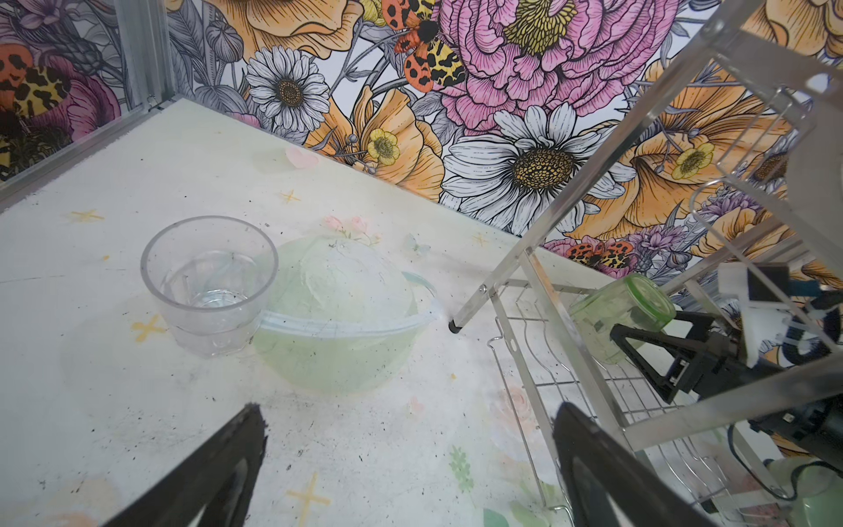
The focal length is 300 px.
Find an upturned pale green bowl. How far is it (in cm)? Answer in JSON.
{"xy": [337, 328], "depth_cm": 32.0}
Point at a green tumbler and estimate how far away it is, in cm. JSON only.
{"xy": [622, 314], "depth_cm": 34.4}
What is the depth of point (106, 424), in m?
0.206
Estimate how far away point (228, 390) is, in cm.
24.6
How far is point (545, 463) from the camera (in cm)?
32.2
